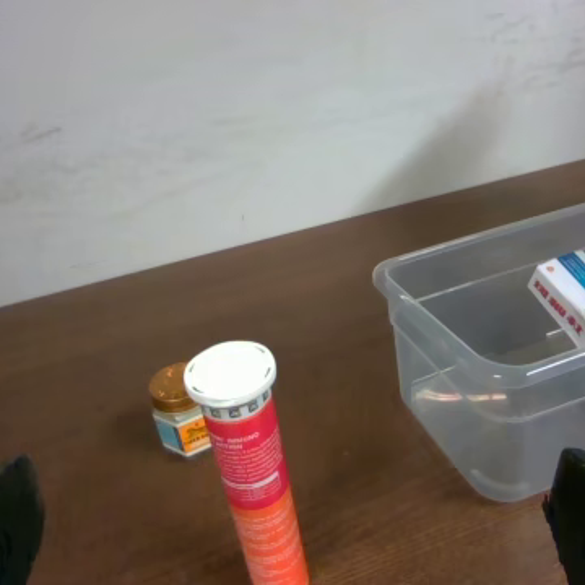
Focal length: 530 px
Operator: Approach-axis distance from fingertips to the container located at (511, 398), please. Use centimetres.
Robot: 12.8
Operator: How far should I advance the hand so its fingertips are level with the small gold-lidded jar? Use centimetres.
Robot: 19.4
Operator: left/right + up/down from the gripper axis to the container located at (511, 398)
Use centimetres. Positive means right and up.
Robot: [9.8, -7.9]
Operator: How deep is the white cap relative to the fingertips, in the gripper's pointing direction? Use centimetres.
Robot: 8.3
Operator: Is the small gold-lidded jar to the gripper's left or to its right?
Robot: left
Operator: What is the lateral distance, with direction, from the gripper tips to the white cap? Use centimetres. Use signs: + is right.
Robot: -2.3
